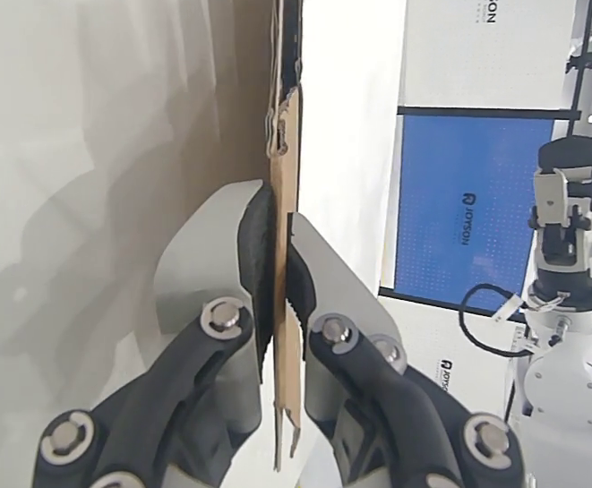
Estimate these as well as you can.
range to point <188, 346> = 0.08 m
measured depth of point <530, 387> = 0.43 m
point <402, 182> distance from lens = 3.02 m
closer: point <459, 170> or point <351, 424> = point <351, 424>
depth of point <452, 15> = 2.46 m
depth reading for point <443, 177> = 2.87 m
